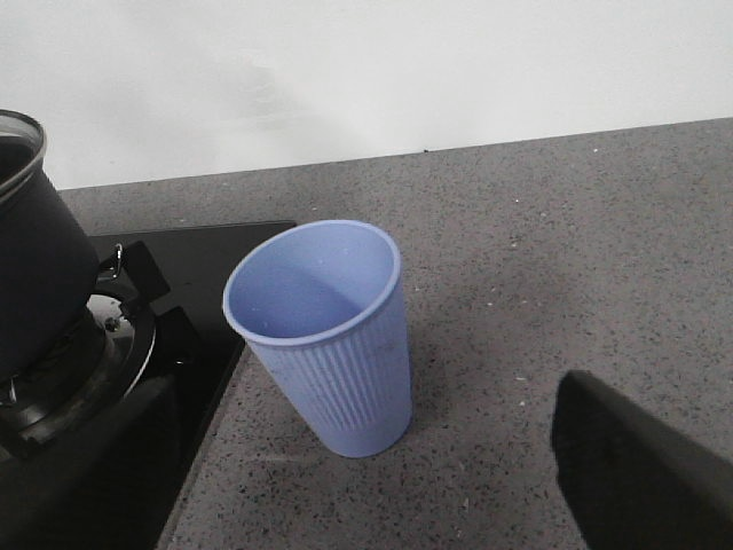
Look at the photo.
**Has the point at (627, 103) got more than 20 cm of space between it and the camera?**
Yep

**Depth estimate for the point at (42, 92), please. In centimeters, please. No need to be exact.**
55 cm

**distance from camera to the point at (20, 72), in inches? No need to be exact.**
21 in

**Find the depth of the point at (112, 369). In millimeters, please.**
371 mm

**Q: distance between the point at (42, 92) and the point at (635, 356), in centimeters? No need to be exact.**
57 cm

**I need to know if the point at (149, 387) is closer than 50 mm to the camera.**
Nope

